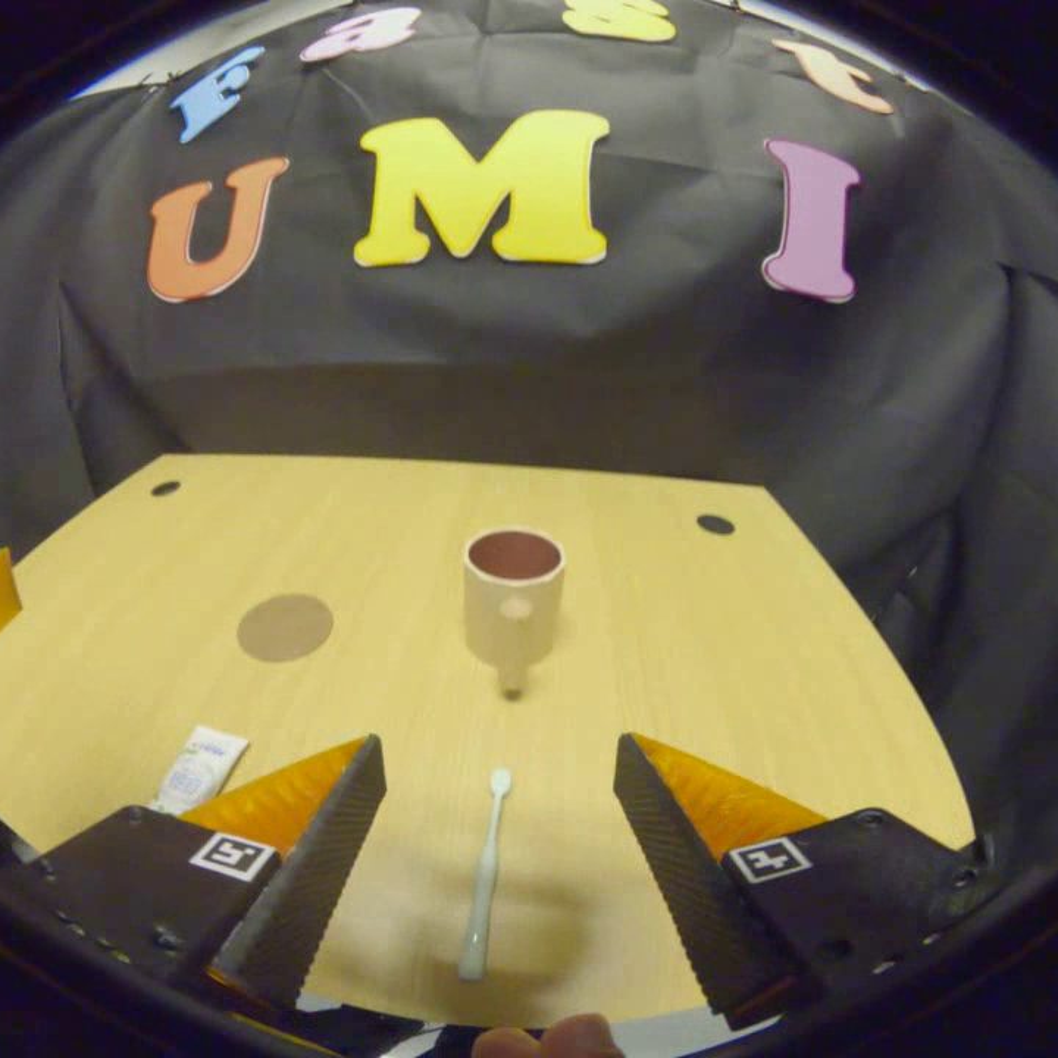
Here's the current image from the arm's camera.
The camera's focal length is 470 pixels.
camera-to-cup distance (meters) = 0.388
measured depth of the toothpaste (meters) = 0.231
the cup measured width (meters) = 0.067
